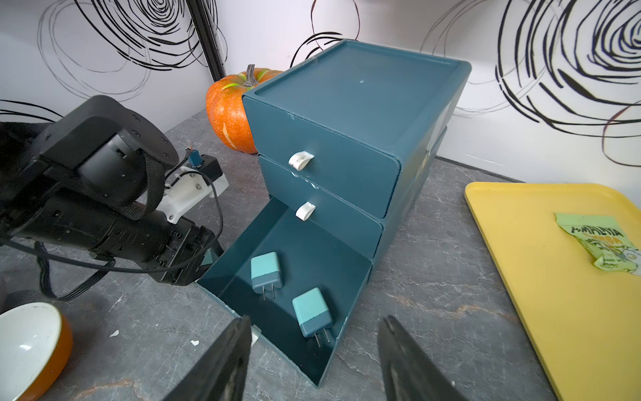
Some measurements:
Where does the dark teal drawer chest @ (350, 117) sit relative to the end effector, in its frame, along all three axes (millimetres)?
Right: 32 millimetres, then up: 58 millimetres, then forward: 156 millimetres.
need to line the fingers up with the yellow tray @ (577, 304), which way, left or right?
Right.
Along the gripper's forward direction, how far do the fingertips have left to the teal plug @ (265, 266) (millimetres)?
190 millimetres.
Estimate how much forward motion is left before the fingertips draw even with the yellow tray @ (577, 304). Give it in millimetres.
152 millimetres.
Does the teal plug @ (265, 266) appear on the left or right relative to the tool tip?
Left.
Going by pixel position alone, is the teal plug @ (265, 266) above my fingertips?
Yes.
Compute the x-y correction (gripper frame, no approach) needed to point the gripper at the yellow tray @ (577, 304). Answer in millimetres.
Right: 355 millimetres, then down: 165 millimetres.
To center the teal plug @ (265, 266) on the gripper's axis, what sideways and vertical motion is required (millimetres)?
Left: 72 millimetres, then down: 140 millimetres.
